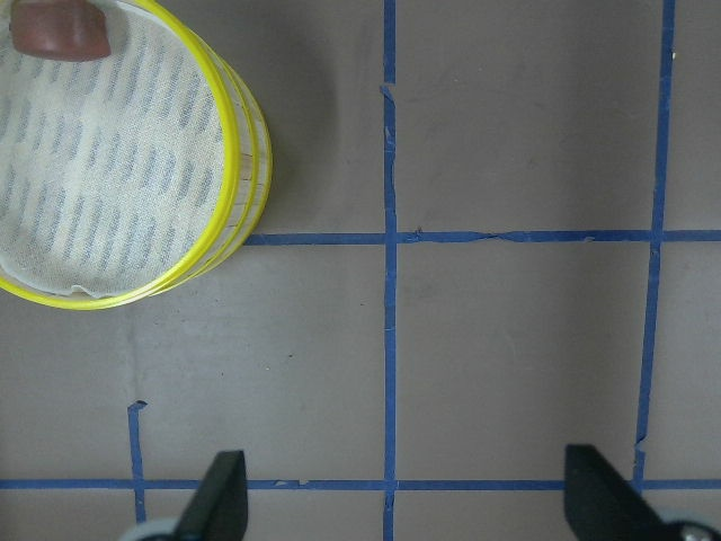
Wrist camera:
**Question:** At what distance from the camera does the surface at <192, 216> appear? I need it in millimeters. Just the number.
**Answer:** 384

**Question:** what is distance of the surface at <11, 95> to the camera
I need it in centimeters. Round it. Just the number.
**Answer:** 37

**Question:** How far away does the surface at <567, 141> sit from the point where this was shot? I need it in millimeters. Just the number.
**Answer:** 453

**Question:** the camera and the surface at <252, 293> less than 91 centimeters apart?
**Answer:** Yes.

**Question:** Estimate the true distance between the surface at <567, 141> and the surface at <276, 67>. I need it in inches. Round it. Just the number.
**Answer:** 10

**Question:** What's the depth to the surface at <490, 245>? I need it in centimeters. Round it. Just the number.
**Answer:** 47

